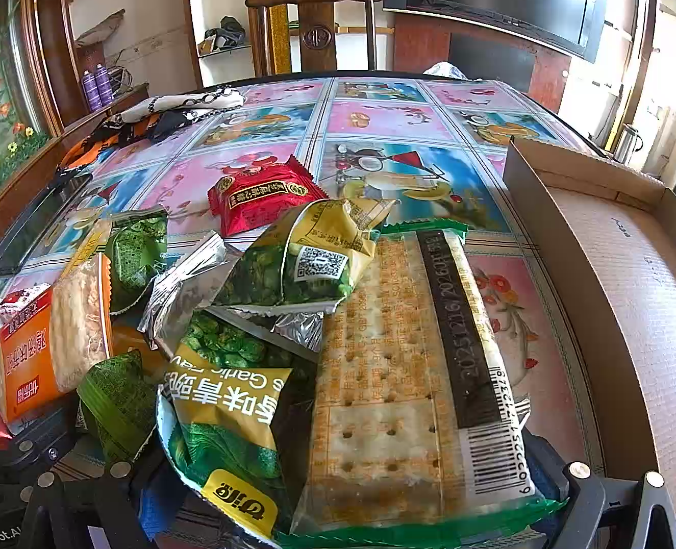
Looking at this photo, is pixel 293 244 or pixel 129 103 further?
pixel 129 103

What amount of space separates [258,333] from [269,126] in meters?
0.302

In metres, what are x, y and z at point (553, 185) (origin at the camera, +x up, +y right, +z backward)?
(0.080, 0.177, -0.209)

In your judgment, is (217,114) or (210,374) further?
(217,114)

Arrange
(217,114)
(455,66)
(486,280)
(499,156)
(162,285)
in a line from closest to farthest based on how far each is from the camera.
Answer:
(162,285) → (486,280) → (499,156) → (217,114) → (455,66)

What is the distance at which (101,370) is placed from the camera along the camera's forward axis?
9.2 centimetres

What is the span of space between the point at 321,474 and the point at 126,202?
0.283 meters

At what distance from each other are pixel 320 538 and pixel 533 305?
14.8 centimetres

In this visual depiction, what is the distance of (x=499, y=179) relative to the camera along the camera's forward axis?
23.0cm

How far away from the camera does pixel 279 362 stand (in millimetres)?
81

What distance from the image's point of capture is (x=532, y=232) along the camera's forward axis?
0.561 feet

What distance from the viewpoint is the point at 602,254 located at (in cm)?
15.8

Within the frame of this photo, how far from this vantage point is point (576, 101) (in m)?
1.361

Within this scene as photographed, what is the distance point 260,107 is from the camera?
0.384 m

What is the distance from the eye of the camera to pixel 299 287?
90mm

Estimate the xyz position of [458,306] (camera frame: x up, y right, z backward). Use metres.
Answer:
(-0.009, 0.034, -0.084)

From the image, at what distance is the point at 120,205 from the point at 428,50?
161.1 cm

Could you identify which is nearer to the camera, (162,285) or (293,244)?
(293,244)

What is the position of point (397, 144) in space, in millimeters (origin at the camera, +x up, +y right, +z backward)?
(122, 54, -270)

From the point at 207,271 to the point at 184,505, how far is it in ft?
0.344

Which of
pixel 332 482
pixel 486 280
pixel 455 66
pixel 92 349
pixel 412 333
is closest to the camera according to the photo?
pixel 332 482

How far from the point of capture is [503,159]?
0.845ft

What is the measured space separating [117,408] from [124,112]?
457 millimetres
